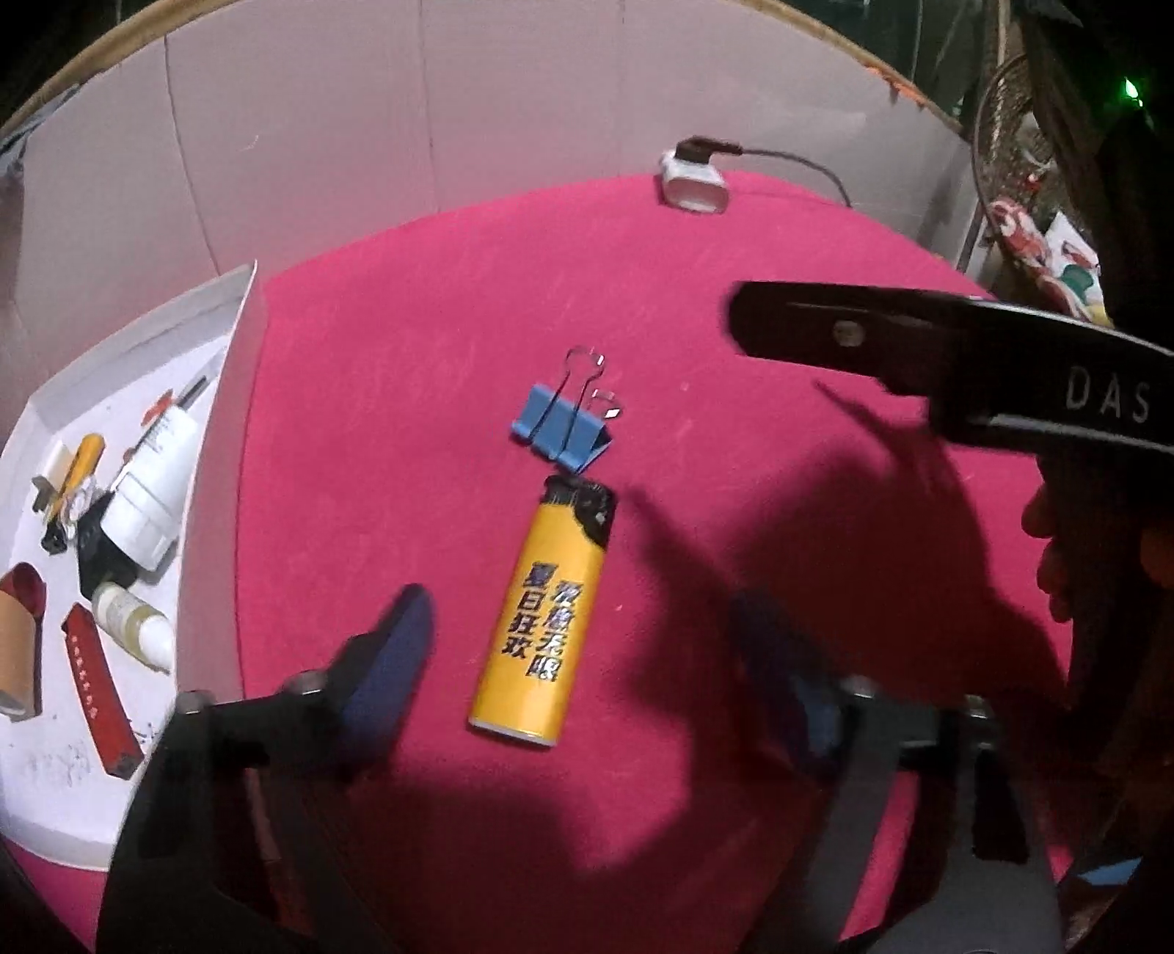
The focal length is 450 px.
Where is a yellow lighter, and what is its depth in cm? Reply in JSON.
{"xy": [536, 647], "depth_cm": 10.9}
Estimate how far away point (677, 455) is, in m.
0.165
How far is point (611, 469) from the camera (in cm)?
16.1
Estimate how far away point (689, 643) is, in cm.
12.2
